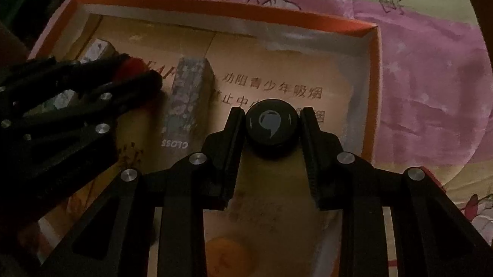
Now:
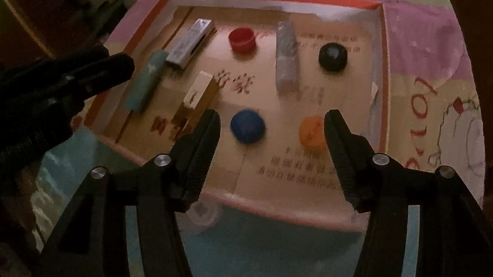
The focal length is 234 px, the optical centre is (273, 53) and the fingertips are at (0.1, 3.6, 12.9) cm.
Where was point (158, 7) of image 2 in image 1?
[65, 17]
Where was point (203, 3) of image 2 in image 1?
[113, 13]
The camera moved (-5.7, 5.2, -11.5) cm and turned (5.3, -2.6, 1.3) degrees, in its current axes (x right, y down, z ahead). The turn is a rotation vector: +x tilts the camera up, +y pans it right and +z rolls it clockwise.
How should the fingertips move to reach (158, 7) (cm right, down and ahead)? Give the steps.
In image 1: (65, 17)
Lens distortion: too large to triangulate
Estimated depth ≈ 30.5 cm
Right of the camera ≈ -16.7 cm
Down from the camera ≈ -6.7 cm
Offset = (right, down, depth) − fingertips = (-16.7, -6.7, 30.5) − (0.1, 3.6, 12.9) = (-16.8, -10.3, 17.6) cm
Between the fingers? no
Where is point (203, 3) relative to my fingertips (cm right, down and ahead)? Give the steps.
In image 1: (113, 13)
Lens distortion: too large to triangulate
Estimated depth ≈ 31.8 cm
Right of the camera ≈ -10.1 cm
Down from the camera ≈ -7.1 cm
Offset = (right, down, depth) − fingertips = (-10.1, -7.1, 31.8) − (0.1, 3.6, 12.9) = (-10.2, -10.7, 18.9) cm
Between the fingers? no
